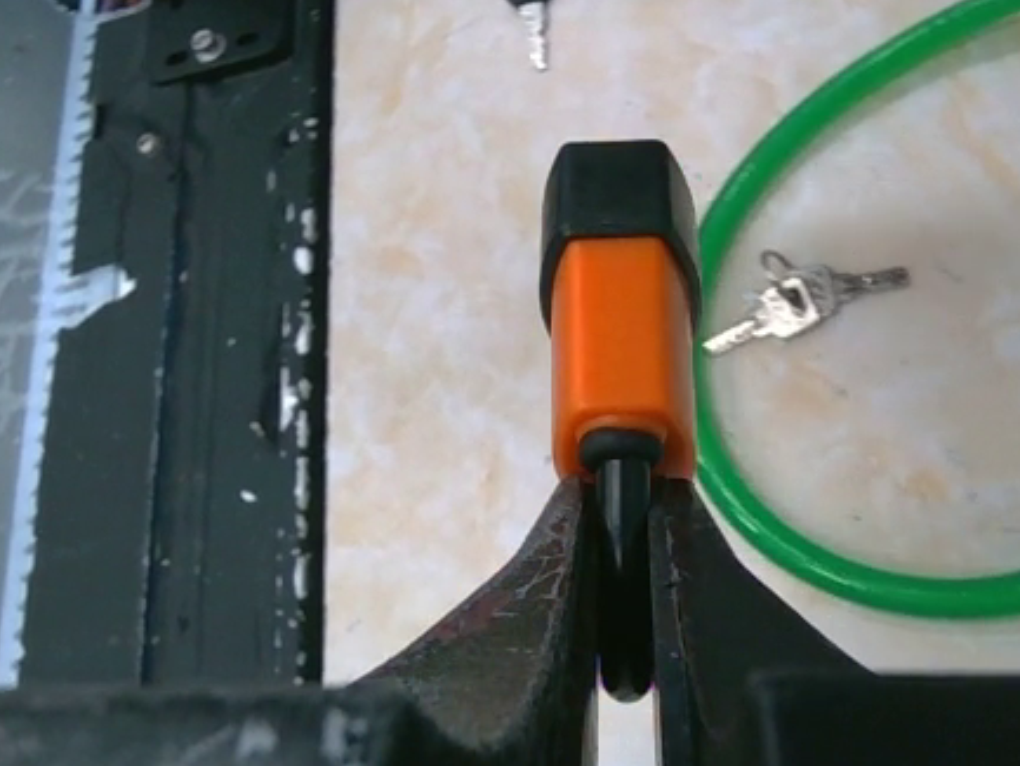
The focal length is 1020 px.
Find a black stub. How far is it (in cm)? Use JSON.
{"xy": [618, 196], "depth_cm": 13.8}
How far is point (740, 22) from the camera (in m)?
0.39
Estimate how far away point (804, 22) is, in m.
0.38
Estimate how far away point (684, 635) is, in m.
0.09
